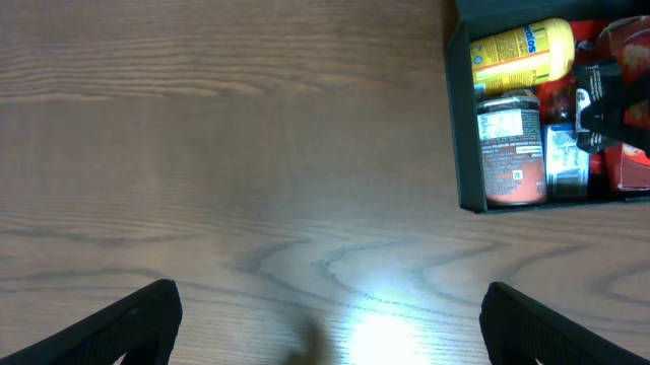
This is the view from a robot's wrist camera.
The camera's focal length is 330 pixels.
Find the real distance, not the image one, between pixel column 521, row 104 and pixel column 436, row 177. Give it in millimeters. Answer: 116 millimeters
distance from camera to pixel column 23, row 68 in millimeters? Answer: 474 millimeters
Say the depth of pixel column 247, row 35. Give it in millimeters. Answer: 417 millimeters
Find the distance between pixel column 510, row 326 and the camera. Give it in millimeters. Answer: 79 millimeters
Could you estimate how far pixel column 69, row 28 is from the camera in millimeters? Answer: 461 millimeters
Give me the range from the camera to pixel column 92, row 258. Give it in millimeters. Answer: 456 millimeters
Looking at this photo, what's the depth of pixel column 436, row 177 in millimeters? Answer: 381 millimeters
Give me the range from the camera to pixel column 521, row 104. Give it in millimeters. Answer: 303 millimeters
